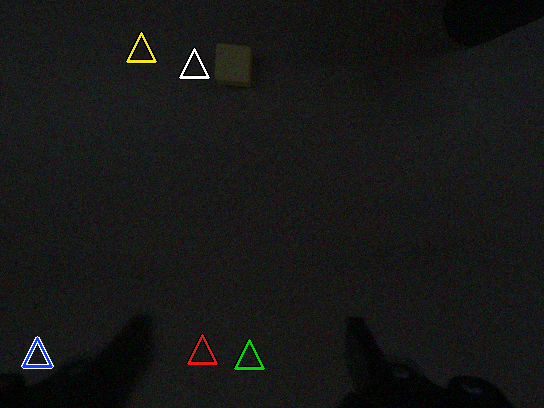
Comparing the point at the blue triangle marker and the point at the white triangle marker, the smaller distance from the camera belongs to the point at the white triangle marker.
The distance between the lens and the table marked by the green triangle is 625 mm.
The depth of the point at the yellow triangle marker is 509 mm.
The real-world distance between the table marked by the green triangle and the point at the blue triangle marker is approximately 405 mm.
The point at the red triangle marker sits 623 mm from the camera.
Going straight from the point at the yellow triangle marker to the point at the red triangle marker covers 537 mm.
